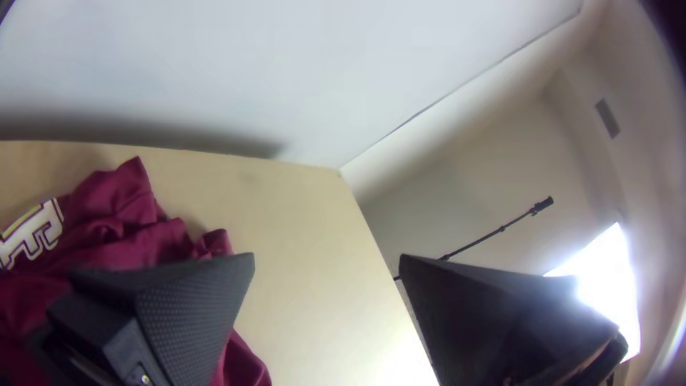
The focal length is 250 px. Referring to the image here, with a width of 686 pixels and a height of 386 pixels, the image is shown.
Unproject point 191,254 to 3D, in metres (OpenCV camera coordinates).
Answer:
(-0.132, 0.055, 0.212)

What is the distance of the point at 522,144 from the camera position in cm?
119.9

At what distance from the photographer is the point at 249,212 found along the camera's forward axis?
0.329 metres

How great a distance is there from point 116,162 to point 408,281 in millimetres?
296

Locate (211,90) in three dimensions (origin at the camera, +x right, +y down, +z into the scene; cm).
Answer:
(-18.7, -17.7, 34.8)

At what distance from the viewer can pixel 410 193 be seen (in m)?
1.648

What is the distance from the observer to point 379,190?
5.236 feet

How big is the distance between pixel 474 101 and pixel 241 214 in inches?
40.83

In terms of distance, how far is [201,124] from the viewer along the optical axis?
409mm

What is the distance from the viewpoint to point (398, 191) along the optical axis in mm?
1702

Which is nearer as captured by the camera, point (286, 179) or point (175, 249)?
point (175, 249)

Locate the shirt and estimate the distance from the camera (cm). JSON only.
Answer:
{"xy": [121, 235], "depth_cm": 15.6}

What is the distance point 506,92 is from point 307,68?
1097mm

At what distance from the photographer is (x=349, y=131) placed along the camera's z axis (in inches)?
27.99

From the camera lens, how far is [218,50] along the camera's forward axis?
28.2 cm

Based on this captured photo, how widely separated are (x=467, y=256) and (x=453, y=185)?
471 mm

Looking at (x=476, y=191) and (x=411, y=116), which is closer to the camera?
(x=411, y=116)
